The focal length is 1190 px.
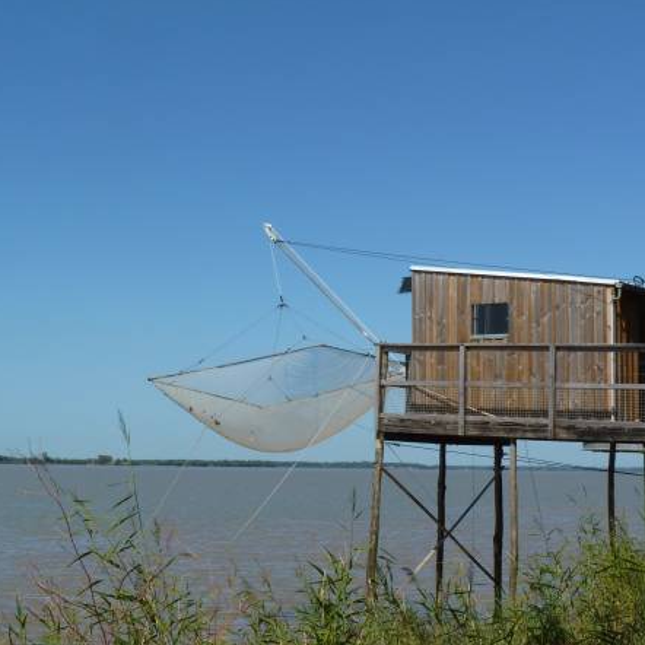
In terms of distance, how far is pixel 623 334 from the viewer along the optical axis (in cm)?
2043

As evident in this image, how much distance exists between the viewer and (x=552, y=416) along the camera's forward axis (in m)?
18.4

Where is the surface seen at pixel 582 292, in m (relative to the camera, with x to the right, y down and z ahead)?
(4.48, -0.51, 20.32)

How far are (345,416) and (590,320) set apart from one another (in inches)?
217

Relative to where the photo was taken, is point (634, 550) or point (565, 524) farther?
point (565, 524)

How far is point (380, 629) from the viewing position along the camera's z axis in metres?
7.61

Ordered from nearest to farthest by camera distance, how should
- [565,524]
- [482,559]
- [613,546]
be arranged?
[613,546] → [482,559] → [565,524]

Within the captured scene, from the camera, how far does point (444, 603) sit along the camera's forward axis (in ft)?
28.0

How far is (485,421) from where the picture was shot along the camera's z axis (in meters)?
19.2

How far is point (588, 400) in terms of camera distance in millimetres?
19717

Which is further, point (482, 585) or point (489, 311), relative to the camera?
point (482, 585)

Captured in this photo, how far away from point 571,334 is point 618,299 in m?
1.00

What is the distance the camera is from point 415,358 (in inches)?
822

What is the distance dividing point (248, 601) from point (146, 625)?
32.0 inches

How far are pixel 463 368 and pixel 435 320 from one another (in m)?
2.60

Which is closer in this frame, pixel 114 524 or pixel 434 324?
pixel 114 524

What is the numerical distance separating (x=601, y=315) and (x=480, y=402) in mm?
2540

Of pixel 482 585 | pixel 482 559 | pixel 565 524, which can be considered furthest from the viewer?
pixel 565 524

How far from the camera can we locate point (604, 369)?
2003cm

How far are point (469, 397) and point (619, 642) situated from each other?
1288 centimetres

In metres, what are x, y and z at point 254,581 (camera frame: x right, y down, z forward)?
(-1.93, 7.39, 33.86)

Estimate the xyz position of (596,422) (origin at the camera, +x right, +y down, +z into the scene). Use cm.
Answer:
(419, 153, 1803)

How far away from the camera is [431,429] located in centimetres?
1965
